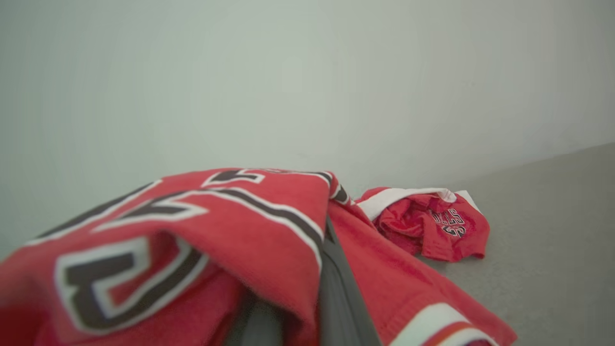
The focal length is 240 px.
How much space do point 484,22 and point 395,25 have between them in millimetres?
256

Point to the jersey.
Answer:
[191,226]

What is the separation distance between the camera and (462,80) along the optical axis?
66.3 centimetres

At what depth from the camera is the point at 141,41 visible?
571 mm

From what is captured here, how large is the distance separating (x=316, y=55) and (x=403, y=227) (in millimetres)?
521

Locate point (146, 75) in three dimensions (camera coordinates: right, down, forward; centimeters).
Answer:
(-42.1, -30.7, 60.1)

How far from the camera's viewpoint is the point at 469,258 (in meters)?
0.292

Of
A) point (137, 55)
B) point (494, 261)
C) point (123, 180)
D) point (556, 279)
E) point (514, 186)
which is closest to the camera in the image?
point (556, 279)

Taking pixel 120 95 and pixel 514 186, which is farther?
pixel 120 95

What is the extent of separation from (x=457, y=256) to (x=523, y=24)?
0.766 metres

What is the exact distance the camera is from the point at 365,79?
64.7cm

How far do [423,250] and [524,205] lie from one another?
0.205 metres

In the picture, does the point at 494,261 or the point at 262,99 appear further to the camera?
the point at 262,99

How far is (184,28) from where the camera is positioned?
570 millimetres

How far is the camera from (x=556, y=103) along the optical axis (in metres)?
0.701

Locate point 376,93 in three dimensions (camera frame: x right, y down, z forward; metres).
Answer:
(0.201, -0.282, 0.663)

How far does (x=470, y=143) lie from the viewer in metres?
0.734

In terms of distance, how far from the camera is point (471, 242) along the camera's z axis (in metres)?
0.296
